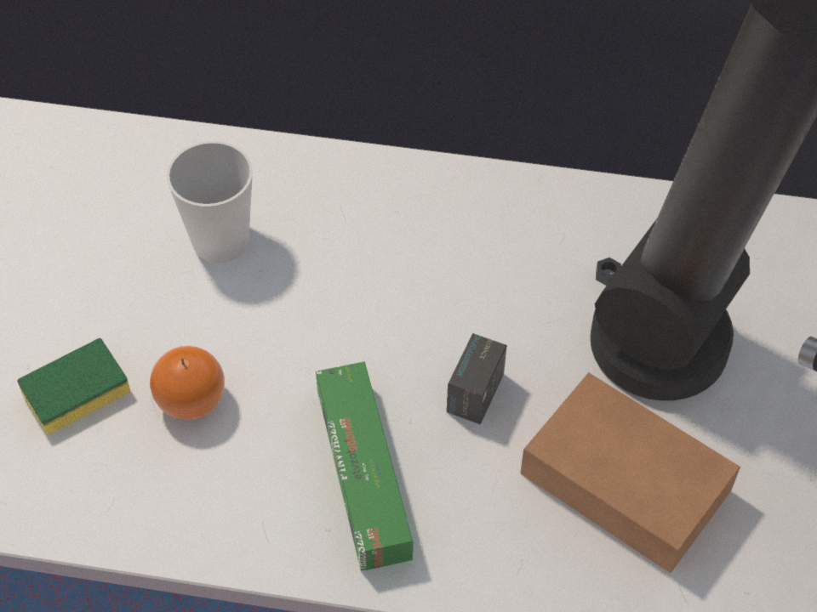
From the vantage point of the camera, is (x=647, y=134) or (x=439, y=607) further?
(x=647, y=134)

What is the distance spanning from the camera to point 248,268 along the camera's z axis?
5.193 feet

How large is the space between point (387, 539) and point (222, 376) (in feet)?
0.794

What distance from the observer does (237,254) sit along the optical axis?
1587 millimetres

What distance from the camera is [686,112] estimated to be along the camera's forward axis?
1891 mm

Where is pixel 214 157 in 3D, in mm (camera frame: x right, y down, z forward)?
(-205, -157, 1552)

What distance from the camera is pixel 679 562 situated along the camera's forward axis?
138.3 centimetres

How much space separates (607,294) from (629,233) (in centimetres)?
21.7

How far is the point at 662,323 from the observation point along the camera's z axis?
4.573 ft

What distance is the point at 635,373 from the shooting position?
146.5 cm

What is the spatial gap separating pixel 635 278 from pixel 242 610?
1.074m

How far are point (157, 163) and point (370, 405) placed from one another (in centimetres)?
42.9

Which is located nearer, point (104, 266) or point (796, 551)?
point (796, 551)

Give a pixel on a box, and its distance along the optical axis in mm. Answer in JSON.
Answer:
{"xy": [476, 378], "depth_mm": 1437}

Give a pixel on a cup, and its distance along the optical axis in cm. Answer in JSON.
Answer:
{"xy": [209, 184], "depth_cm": 157.9}

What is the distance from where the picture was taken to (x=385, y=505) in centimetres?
137.2

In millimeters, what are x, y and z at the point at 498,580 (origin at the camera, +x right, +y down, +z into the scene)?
(84, 257, 1372)

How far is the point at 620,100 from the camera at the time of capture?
6.210ft

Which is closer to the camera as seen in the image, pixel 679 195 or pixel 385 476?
pixel 679 195
